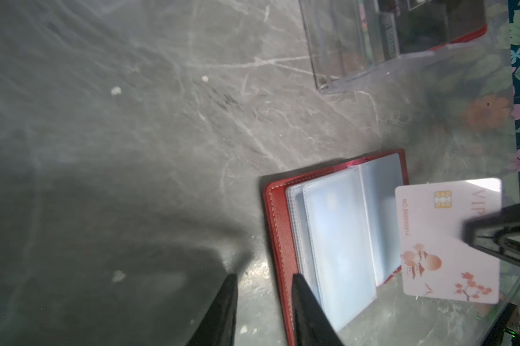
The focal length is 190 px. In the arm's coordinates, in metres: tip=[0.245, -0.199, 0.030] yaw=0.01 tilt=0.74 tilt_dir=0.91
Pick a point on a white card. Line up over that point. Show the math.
White card: at (444, 240)
Where the gripper would land: (248, 272)
Error right in the image ~ 0.132 m
Error up in the image ~ 0.011 m
Image right, in the arm's axes = (cos(yaw), sin(yaw)) = (cos(0.01), sin(0.01)) = (1.000, 0.010)
Image up, in the arm's axes = (-sin(yaw), cos(yaw)) = (-0.010, 1.000)
Move = error right * image right + error up * image up = 0.132 * (1.000, 0.010) + 0.011 * (-0.010, 1.000) = (0.132, 0.012) m
Target = tip + move = (0.245, -0.199) + (0.132, 0.012) = (0.377, -0.187) m
Length of the move = sqrt(0.132**2 + 0.012**2) = 0.133 m
Already lined up (within 0.02 m)? 0.133 >= 0.02, so no
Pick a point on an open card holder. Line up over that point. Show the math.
Open card holder: at (278, 234)
Where the gripper would land: (248, 272)
Error right in the image ~ 0.016 m
Error up in the image ~ 0.020 m
Image right, in the arm's axes = (cos(yaw), sin(yaw)) = (cos(0.01), sin(0.01)) = (1.000, 0.010)
Image up, in the arm's axes = (-sin(yaw), cos(yaw)) = (-0.010, 1.000)
Move = error right * image right + error up * image up = 0.016 * (1.000, 0.010) + 0.020 * (-0.010, 1.000) = (0.016, 0.020) m
Target = tip + move = (0.245, -0.199) + (0.016, 0.020) = (0.261, -0.179) m
Length of the move = sqrt(0.016**2 + 0.020**2) = 0.026 m
Already lined up (within 0.02 m)? 0.026 >= 0.02, so no
